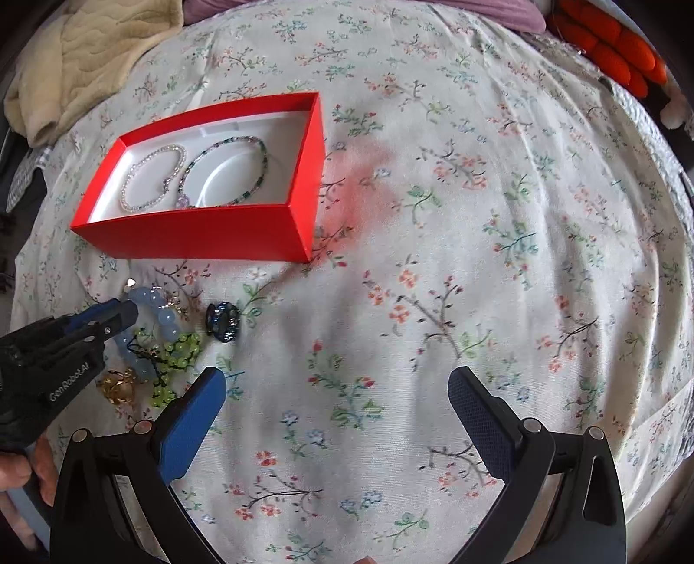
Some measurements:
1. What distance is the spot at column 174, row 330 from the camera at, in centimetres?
Roughly 17.0cm.
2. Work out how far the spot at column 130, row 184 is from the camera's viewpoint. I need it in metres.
Roughly 0.160m.
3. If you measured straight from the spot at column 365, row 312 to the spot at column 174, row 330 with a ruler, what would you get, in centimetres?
Roughly 13.9cm.
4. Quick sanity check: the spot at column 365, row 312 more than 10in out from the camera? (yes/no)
No.
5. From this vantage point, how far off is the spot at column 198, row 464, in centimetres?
Roughly 14.0cm.
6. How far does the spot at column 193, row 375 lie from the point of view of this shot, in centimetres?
Roughly 16.1cm.
